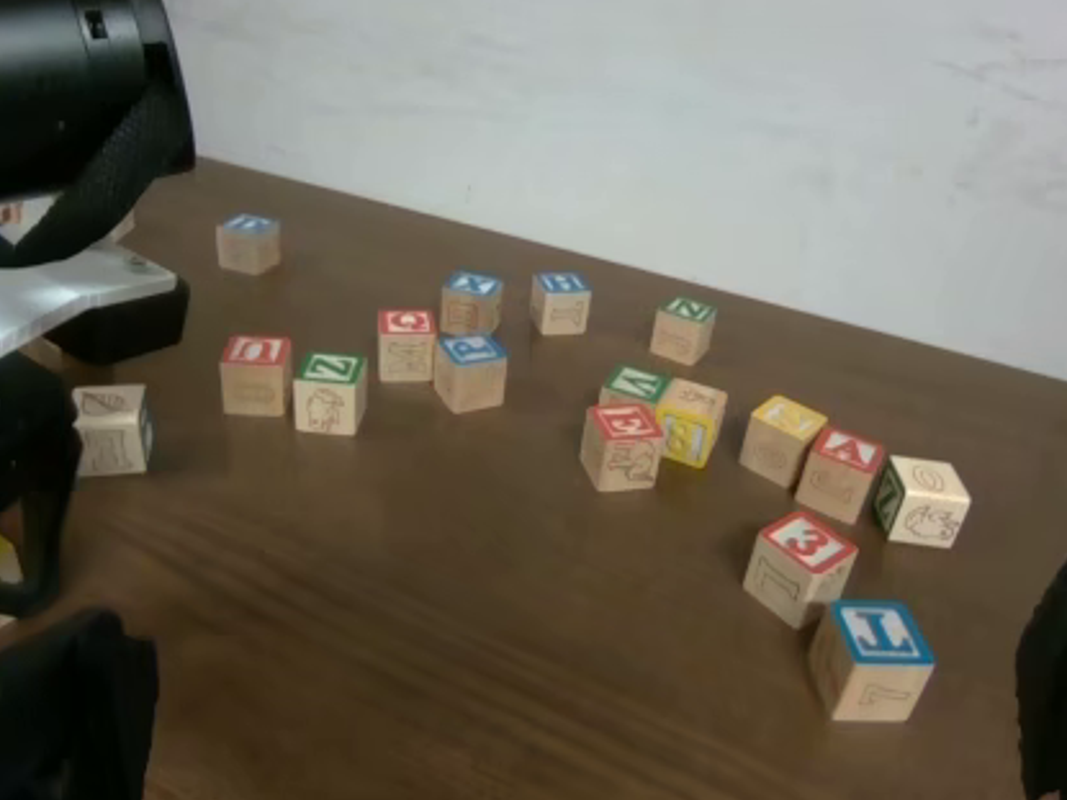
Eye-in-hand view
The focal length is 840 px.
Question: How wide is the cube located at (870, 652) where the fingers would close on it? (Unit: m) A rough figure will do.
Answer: Roughly 0.04 m.

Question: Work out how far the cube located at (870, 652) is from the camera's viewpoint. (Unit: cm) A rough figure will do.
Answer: Its depth is about 29 cm.

